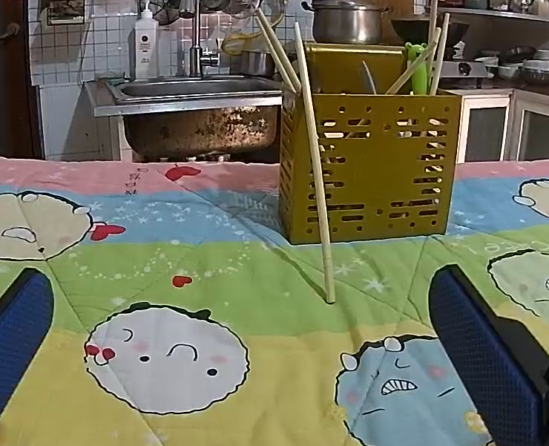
| dist the point at (129, 15) to the point at (320, 58) (millimetres) | 1304 |
| farther one between the point at (320, 58) and the point at (129, 15) | point at (129, 15) |
| nearer item, the point at (81, 328) vs the point at (543, 245) | point at (81, 328) |
| farther target (the point at (58, 443), the point at (377, 284)) | point at (377, 284) |
| the point at (496, 106) camera depth (millimetres) | 1592 |
| d(the point at (543, 245), the point at (496, 106)) (millimetres) | 1439 |
